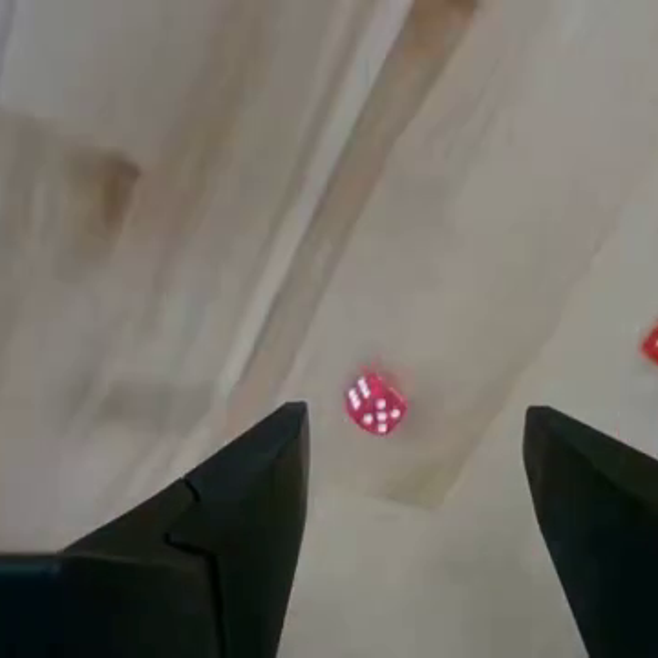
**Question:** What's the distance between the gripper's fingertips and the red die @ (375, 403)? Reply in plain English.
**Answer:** roughly 8 centimeters

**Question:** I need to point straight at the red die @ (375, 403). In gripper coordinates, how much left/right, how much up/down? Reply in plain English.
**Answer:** It's 1 centimeter left and 3 centimeters down.

